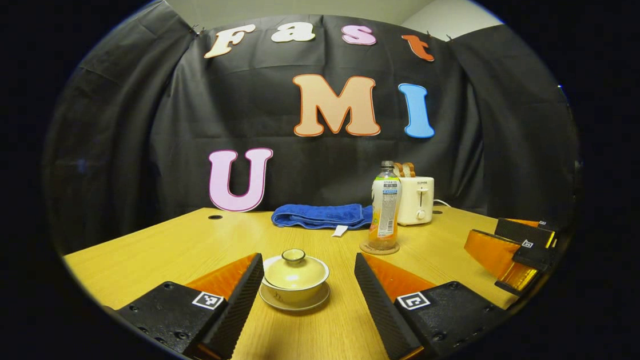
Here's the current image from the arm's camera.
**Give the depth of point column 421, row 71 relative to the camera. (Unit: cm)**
~67.5cm

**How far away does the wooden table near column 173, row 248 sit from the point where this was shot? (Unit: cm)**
~27.8cm

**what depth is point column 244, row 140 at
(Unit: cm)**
~74.4cm

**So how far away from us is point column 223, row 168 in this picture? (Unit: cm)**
~73.6cm

